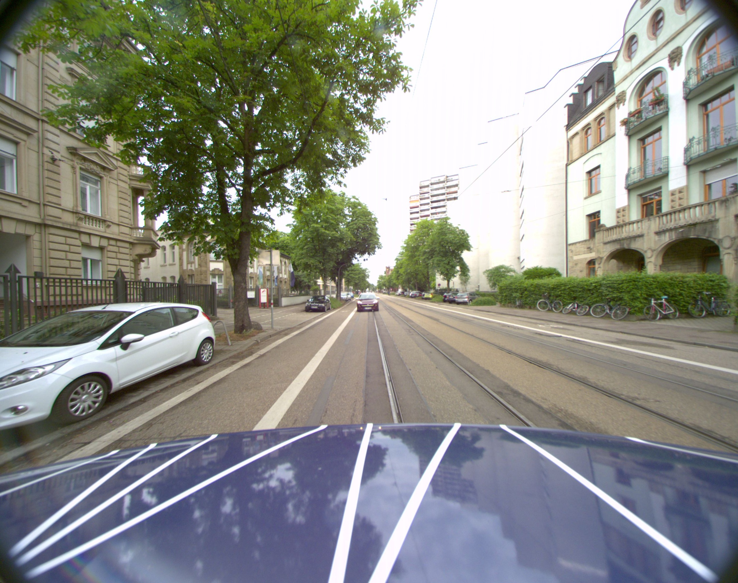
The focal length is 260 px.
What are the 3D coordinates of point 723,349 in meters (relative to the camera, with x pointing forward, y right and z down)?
(6.43, 8.77, 1.37)

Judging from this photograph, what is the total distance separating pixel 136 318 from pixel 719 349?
42.8ft

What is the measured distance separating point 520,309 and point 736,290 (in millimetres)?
11057

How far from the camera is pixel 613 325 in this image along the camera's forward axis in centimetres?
1059

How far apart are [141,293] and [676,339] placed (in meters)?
18.2

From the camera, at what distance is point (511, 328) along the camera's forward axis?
10.9 meters

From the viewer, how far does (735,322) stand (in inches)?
317

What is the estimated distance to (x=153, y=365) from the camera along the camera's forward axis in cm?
448

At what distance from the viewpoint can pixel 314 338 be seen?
9.52 m

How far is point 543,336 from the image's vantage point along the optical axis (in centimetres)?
886

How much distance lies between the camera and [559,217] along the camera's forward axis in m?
27.7

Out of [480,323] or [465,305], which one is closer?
[480,323]

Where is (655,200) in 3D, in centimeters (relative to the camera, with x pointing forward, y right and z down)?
(1566, 1719, -568)

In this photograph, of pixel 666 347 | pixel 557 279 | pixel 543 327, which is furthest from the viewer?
pixel 557 279

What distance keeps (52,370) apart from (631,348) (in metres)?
11.7

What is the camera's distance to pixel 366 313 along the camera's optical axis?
1942 centimetres

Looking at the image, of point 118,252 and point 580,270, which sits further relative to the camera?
point 580,270

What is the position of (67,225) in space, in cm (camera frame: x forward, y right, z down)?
(1243, -1455, -331)

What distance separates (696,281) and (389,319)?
13.4 meters

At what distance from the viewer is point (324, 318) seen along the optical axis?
17325mm

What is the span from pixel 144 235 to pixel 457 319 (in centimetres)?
1950

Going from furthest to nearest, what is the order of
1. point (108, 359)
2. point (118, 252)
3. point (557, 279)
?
point (557, 279), point (118, 252), point (108, 359)

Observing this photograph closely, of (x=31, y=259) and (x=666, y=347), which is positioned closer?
(x=666, y=347)
